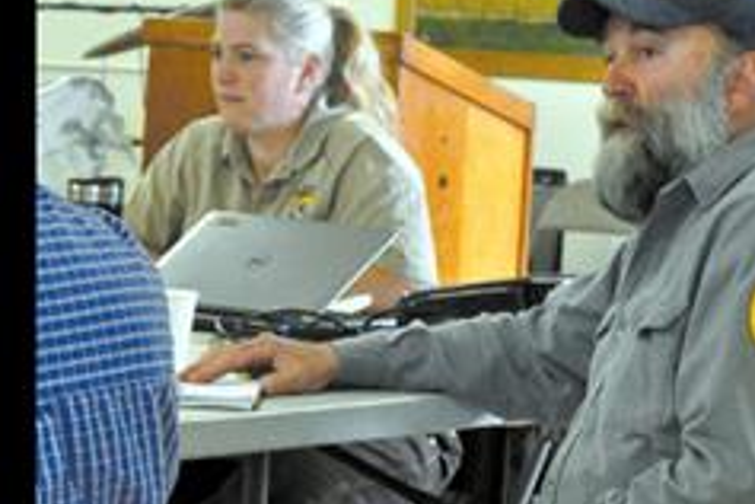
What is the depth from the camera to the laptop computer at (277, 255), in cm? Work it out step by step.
Edges: (161, 257), (367, 270)
True span across the view ≈ 29.4 cm
Apparent span = sqrt((367 - 161)^2 + (270 - 257)^2) = 206 px
Focal length ≈ 2760 px
Depth = focal length * true span / apparent span = 2760 * 29.4 / 206 = 393.9 cm
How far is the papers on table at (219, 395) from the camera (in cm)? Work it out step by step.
Edges: (178, 393), (262, 393)
True span across the view ≈ 9.6 cm
Apparent span = 262 - 178 = 84 px
Depth = focal length * true span / apparent span = 2760 * 9.6 / 84 = 315.4 cm
